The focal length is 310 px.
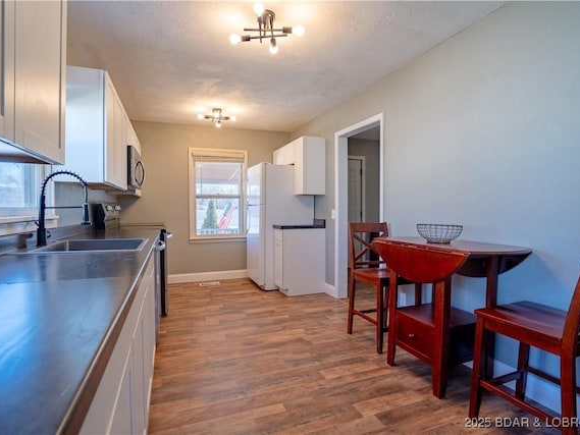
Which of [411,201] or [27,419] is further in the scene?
[411,201]

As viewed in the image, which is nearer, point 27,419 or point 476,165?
point 27,419

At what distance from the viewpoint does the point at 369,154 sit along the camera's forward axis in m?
5.94

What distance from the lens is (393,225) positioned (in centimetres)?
306

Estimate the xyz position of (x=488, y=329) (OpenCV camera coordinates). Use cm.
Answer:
(106, 60, 169)

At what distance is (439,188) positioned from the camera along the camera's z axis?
2.54 meters

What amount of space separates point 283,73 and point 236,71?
454 millimetres

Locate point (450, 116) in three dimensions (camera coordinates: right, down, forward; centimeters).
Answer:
(124, -78, 245)

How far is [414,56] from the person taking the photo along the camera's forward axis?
2.74m

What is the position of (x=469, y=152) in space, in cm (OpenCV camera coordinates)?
(130, -47, 230)

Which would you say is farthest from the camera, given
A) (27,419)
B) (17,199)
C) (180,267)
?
(180,267)

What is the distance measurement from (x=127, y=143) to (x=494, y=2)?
323 cm

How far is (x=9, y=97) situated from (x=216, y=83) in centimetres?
254

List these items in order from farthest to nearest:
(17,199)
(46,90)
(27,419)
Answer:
1. (17,199)
2. (46,90)
3. (27,419)

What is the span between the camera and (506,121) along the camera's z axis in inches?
81.0

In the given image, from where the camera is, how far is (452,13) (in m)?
2.14

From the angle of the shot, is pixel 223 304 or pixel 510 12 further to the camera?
pixel 223 304

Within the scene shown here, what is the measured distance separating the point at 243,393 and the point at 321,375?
0.55m

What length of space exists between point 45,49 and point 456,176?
2545 mm

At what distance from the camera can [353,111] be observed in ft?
12.1

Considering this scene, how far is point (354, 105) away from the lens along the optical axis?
3.67 metres

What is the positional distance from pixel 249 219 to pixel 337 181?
1571 millimetres

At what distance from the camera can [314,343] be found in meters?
2.64
